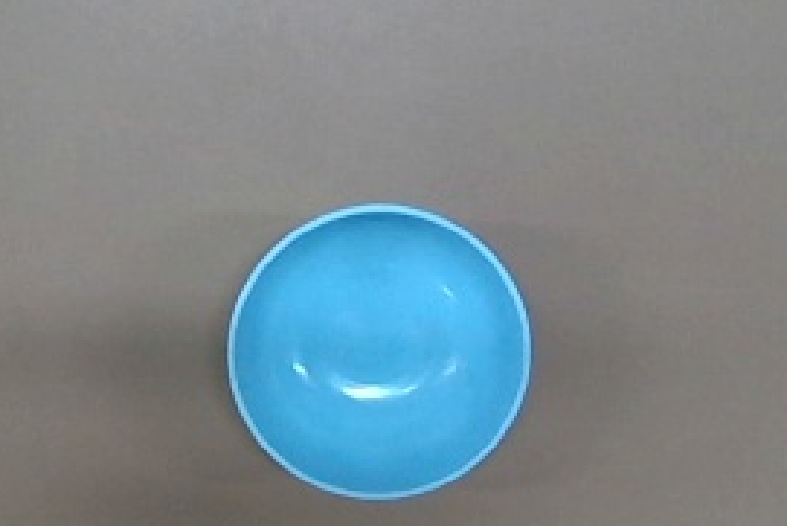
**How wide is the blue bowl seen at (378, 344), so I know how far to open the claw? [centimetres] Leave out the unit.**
14.0

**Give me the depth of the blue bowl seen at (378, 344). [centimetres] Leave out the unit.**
55.0

